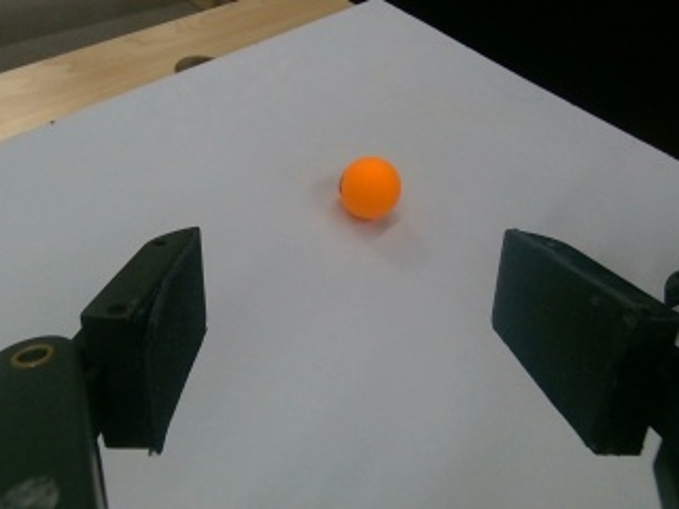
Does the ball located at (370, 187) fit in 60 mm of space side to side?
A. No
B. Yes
B. Yes
